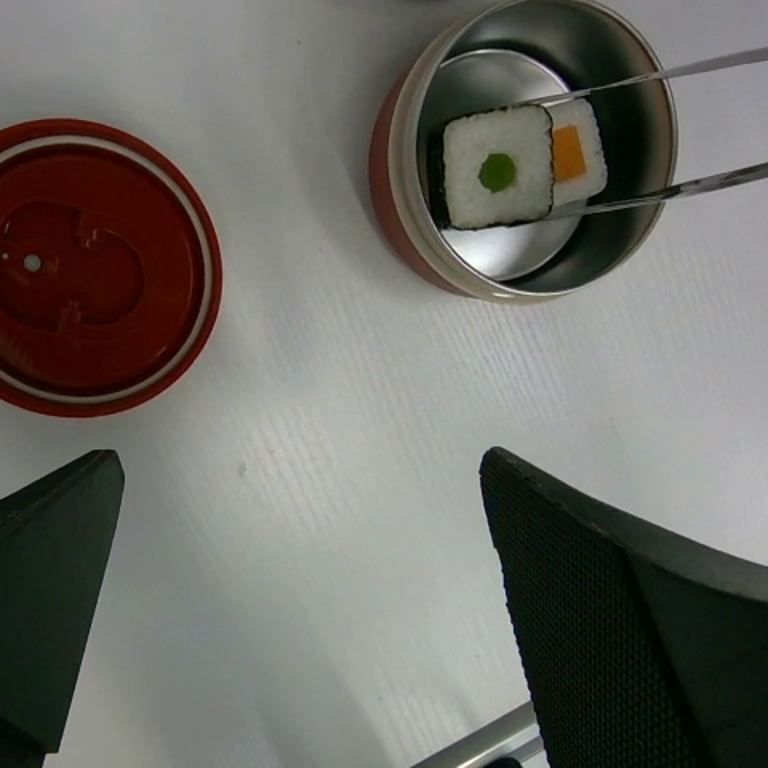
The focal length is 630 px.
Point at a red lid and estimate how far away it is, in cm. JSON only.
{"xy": [71, 268], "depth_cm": 26.0}
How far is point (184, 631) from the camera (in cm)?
29.9
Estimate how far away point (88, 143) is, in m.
0.246
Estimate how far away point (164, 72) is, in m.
0.254
